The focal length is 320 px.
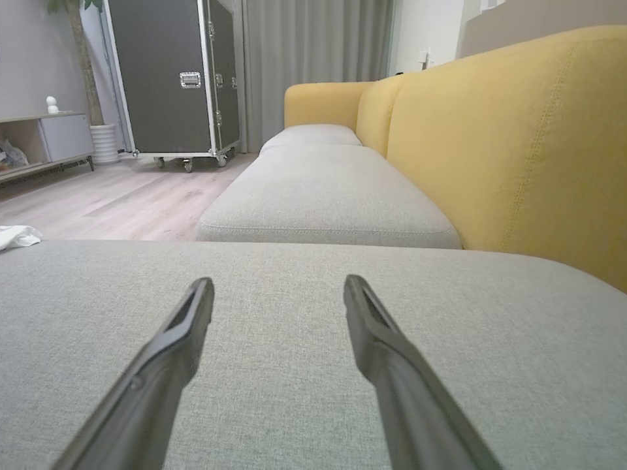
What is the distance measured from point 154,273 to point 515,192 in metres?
0.589

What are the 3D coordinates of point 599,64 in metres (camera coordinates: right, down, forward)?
(0.410, -0.244, 0.509)

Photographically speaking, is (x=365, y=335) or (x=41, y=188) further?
(x=41, y=188)

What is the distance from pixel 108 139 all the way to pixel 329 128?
83.81 inches

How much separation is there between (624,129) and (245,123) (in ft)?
11.470

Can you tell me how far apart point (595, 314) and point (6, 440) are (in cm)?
51.1

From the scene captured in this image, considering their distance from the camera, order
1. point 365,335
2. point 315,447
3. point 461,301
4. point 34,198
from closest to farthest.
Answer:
point 365,335, point 315,447, point 461,301, point 34,198

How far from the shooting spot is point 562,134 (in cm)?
53.4

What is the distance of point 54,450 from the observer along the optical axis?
0.163 meters

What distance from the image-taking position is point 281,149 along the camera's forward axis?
1395 mm

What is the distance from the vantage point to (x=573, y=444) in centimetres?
20.0

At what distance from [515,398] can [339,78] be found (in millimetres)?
3679

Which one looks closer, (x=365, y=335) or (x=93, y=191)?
(x=365, y=335)

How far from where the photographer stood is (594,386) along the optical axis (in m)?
0.246

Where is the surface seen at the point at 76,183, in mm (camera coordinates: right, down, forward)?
(-1836, -414, 2320)

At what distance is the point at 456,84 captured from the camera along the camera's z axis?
2.837 ft

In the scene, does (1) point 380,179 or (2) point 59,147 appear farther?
(2) point 59,147

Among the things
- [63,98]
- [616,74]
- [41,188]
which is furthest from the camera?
[63,98]

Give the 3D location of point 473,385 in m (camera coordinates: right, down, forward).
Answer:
(0.114, 0.108, 0.236)

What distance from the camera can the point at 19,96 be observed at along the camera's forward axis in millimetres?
2286

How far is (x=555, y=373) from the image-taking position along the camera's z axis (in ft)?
0.834

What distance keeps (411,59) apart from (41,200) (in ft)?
9.054

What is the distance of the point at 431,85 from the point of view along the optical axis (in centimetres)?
106.2
